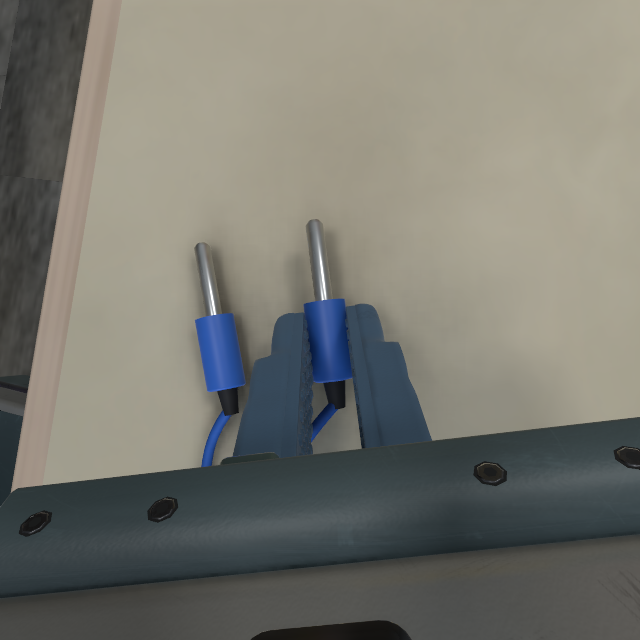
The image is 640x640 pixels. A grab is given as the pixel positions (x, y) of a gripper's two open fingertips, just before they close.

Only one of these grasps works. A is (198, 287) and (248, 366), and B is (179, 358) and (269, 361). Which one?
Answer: B

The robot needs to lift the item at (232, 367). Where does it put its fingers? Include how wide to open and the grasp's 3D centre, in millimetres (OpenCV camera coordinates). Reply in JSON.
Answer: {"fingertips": [[174, 354], [274, 353]], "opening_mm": 40, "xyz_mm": [-38, 13, 179]}

